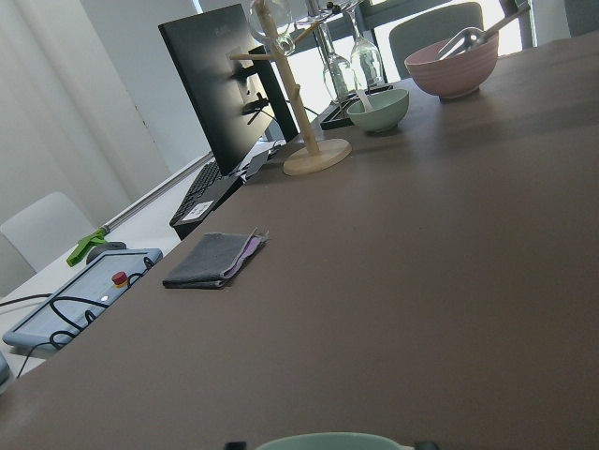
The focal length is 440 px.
At what distance from the camera does pixel (63,53) appear, in centimetres? A rough figure will do. Answer in JSON.
Answer:
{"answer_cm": 219}
Find the real distance, not the image one, between pixel (376,413) and pixel (201,203). In centimetres, please. A rough figure will do. Answer in JSON.
Answer:
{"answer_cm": 79}
How far apart are pixel (362,123) and pixel (455,286) in real space, point to point, in centimetres? A rough figure will do. Answer in JSON.
Answer:
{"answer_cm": 54}
Next, the distance between pixel (88,195) and pixel (324,303). In centimetres, please. A rough figure will do. Answer in JSON.
Answer:
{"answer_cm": 235}
Distance of pixel (376,413) from the lens, in centimetres? A rough figure will do. Answer in JSON.
Answer:
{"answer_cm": 34}
How far from the camera would you say pixel (362,123) is, in centimetres? A rough figure will do. Answer in JSON.
Answer:
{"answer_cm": 90}
Depth check: which is nearer the camera, pixel (88,195) or pixel (324,303)? Answer in JSON.
Answer:
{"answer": "pixel (324,303)"}
